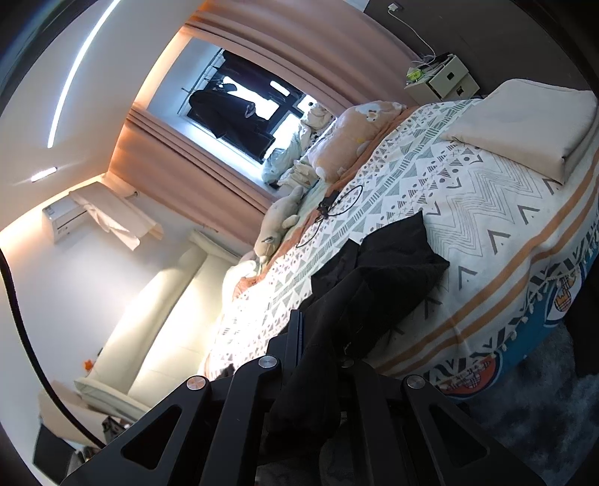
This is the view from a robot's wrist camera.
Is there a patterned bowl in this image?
No

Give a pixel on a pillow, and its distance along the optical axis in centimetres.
356,138, 116 cm

